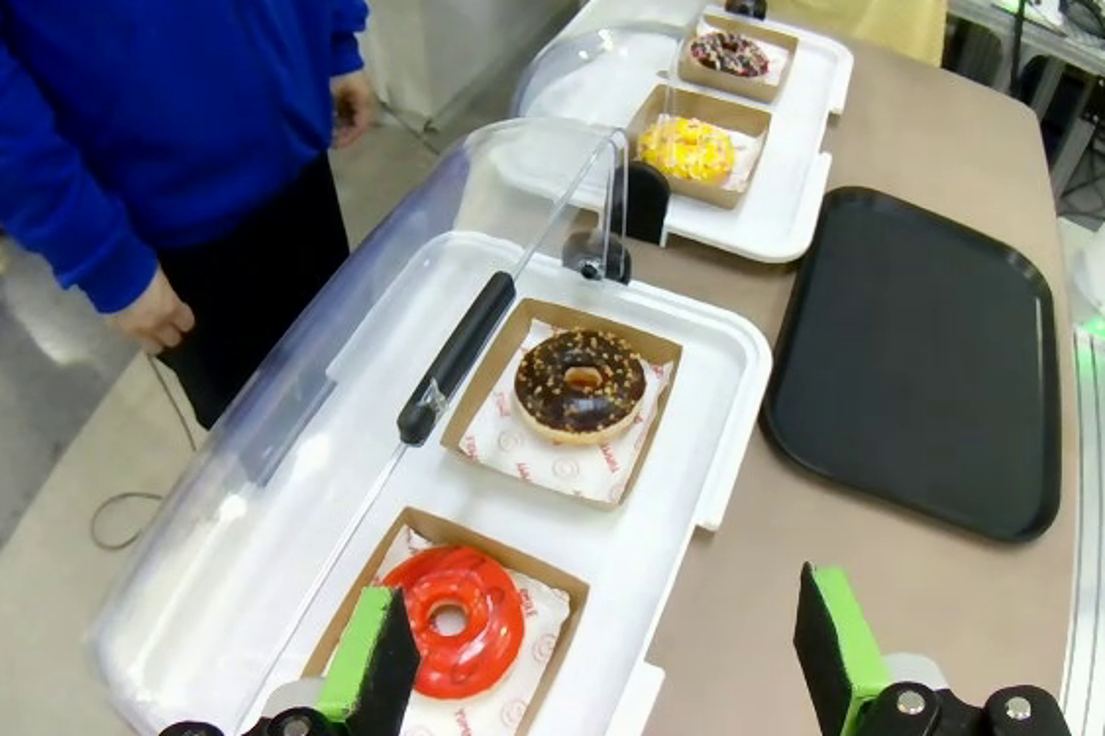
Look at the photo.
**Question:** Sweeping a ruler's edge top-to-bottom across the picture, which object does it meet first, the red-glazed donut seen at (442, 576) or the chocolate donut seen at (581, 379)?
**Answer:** the chocolate donut

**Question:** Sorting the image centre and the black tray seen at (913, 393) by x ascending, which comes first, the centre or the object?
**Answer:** the centre

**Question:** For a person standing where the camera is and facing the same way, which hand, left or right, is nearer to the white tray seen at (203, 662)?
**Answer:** left

